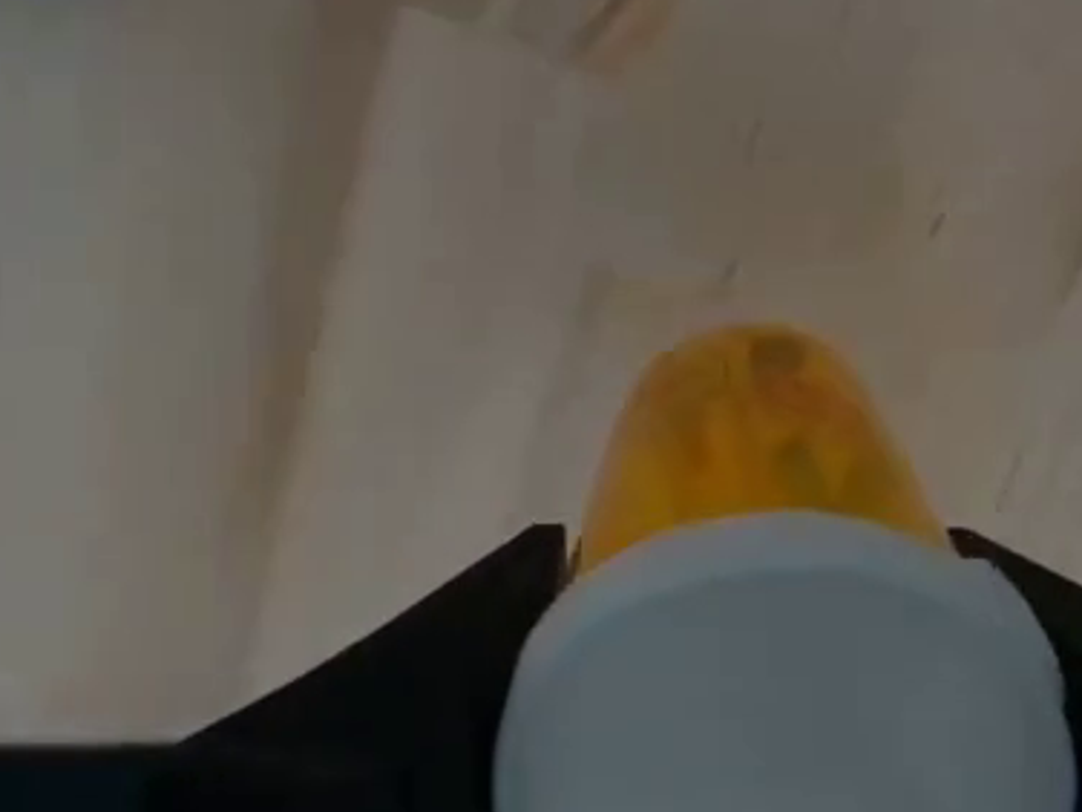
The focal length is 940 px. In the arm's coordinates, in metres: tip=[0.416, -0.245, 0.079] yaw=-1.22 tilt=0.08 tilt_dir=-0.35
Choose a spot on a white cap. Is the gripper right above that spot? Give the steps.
White cap: at (775, 752)
Where the gripper would land: (765, 579)
Error right in the image ≈ -0.006 m
Error up in the image ≈ 0.005 m, ignoring height (the point only appears below the landing spot because of the viewpoint)
Image right, in the arm's axes = (cos(yaw), sin(yaw)) = (cos(-1.22), sin(-1.22)) = (0.344, -0.939)
Image up, in the arm's axes = (-sin(yaw), cos(yaw)) = (0.939, 0.344)
Move = error right · image right + error up · image up = -0.006 · (0.344, -0.939) + 0.005 · (0.939, 0.344) = (0.003, 0.007) m
New position = tip + move = (0.416, -0.245) + (0.003, 0.007) = (0.419, -0.238) m
Length of the move = √(0.003² + 0.007²) = 0.008 m
Lined up (within 0.02 m)? 0.008 < 0.02, so yes
